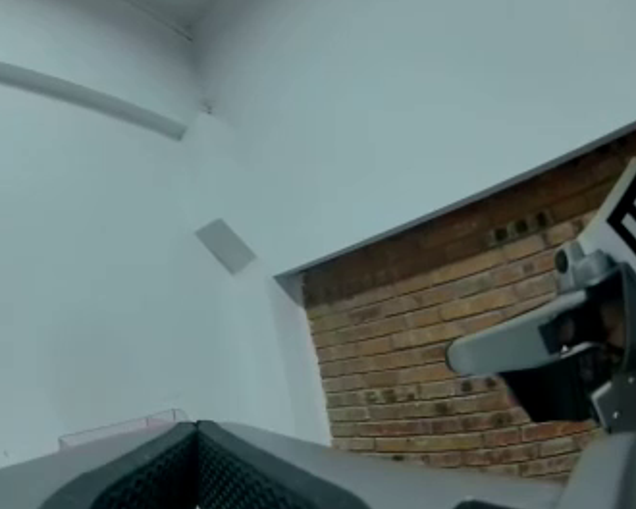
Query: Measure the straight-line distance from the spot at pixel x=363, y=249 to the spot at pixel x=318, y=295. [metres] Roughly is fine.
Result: About 0.24 m
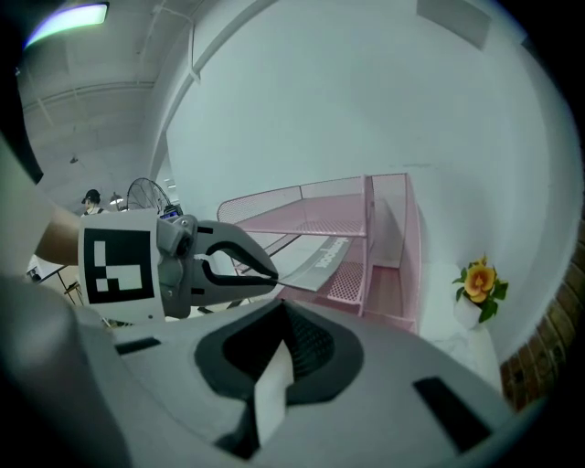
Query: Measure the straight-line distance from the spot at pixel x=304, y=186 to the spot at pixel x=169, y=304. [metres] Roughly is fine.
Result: About 0.44 m
